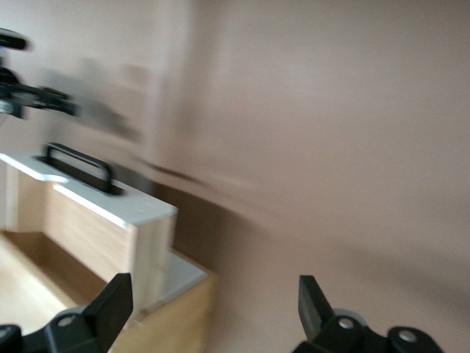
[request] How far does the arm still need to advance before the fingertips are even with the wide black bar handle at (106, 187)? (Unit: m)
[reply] 0.230 meters
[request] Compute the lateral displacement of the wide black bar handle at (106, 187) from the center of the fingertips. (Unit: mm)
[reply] 165 millimeters left
